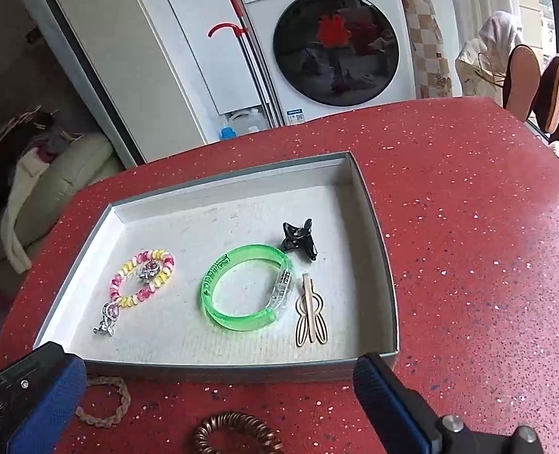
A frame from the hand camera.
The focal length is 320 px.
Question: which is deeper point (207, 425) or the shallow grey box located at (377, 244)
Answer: The more distant is the shallow grey box located at (377, 244).

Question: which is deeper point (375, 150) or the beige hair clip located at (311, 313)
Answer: The more distant is point (375, 150).

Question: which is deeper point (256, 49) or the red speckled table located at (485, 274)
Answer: The more distant is point (256, 49).

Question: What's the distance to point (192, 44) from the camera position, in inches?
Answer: About 43.5in.

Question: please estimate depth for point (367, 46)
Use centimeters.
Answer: That's 107.3cm.

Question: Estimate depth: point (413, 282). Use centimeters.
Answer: That's 22.5cm.

